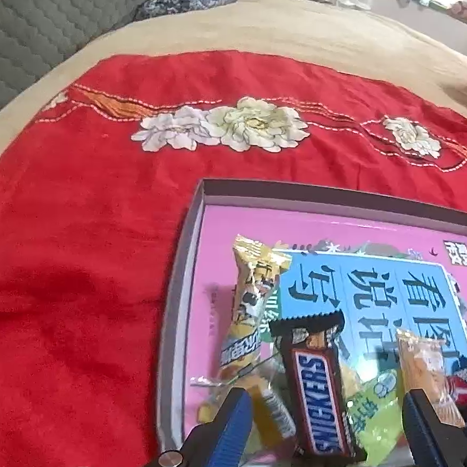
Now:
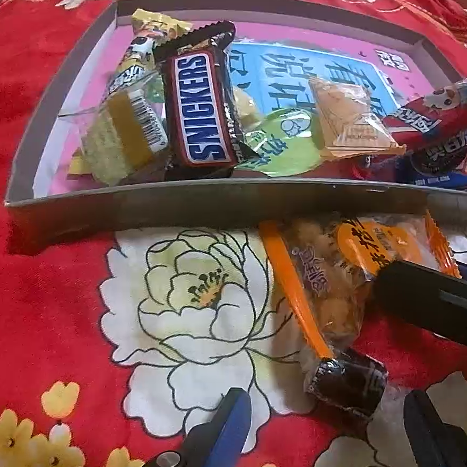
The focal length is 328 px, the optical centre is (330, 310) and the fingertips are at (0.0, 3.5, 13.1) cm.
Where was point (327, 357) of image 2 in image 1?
out of view
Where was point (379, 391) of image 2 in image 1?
out of view
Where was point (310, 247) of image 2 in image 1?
out of view
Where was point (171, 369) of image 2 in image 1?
out of view
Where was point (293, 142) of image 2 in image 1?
[383, 405]
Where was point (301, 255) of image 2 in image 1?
out of view
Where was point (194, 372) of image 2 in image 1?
out of view
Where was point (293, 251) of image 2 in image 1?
out of view
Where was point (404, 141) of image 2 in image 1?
out of view
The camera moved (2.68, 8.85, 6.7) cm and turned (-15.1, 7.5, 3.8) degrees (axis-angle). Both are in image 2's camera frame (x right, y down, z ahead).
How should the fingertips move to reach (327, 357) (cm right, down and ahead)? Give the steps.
Same point in image 1: out of view, so can't triangulate
Estimated depth ≈ 11.8 cm
Right of the camera = (x - centre x) × depth / focal length = (327 - 330) × 11.8 / 328 = -0.1 cm
Down from the camera = (y - centre y) × depth / focal length = (357 - 310) × 11.8 / 328 = 1.7 cm
From the fingertips = (right, down, depth) - fingertips = (-0.1, 1.7, 11.8) - (0.0, 3.5, 13.1) = (-0.1, -1.8, -1.3) cm
Between the fingers? no
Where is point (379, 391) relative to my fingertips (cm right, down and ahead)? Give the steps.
Same point in image 1: out of view, so can't triangulate
Estimated depth ≈ 12.2 cm
Right of the camera = (x - centre x) × depth / focal length = (379 - 330) × 12.2 / 328 = 1.8 cm
Down from the camera = (y - centre y) × depth / focal length = (391 - 310) × 12.2 / 328 = 3.0 cm
From the fingertips = (right, down, depth) - fingertips = (1.8, 3.0, 12.2) - (0.0, 3.5, 13.1) = (1.8, -0.5, -0.9) cm
Between the fingers? yes
